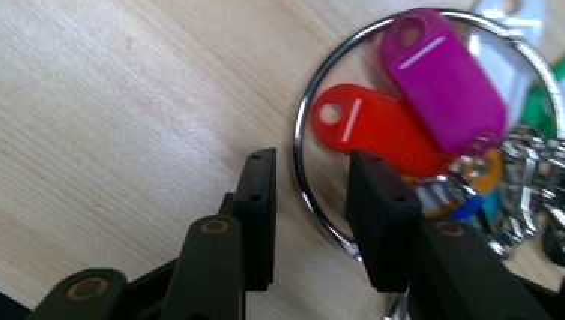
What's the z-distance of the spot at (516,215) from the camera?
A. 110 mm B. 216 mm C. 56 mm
A
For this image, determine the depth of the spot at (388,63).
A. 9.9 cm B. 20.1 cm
A
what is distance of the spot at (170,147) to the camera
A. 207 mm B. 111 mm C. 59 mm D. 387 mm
B
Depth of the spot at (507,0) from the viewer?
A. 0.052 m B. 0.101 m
B
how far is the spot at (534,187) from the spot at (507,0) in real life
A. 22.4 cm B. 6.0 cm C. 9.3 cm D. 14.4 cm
B
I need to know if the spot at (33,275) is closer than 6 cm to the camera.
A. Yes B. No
B
